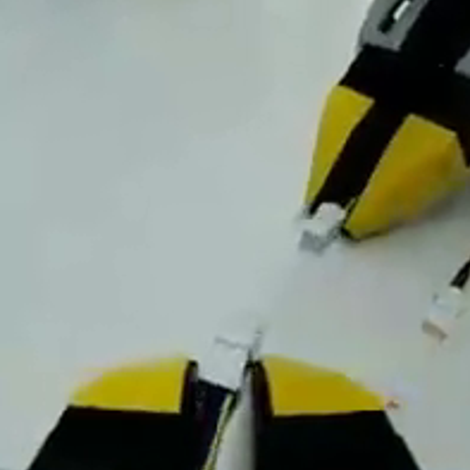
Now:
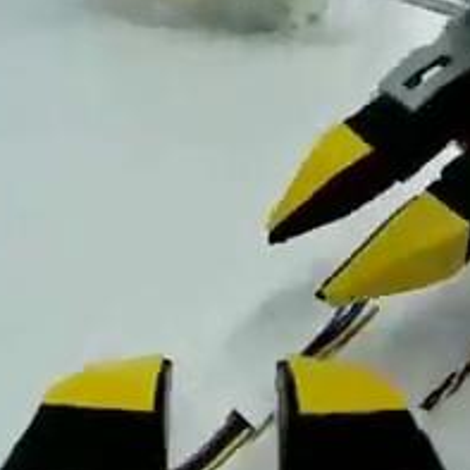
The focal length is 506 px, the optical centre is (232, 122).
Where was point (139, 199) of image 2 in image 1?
[113, 124]
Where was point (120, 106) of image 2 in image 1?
[83, 45]
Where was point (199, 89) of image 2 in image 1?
[161, 18]
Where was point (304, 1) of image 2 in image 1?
out of view
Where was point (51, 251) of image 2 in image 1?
[26, 189]
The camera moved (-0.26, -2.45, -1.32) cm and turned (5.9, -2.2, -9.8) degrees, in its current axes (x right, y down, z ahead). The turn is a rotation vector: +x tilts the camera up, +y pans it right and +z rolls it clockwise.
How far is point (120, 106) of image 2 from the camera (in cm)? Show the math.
In image 1: (83, 45)
Lens distortion: too large to triangulate
Depth by eye ~ 38.9 cm
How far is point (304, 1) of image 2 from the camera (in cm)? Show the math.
In image 1: out of view, so can't triangulate
Depth by eye ~ 71.5 cm
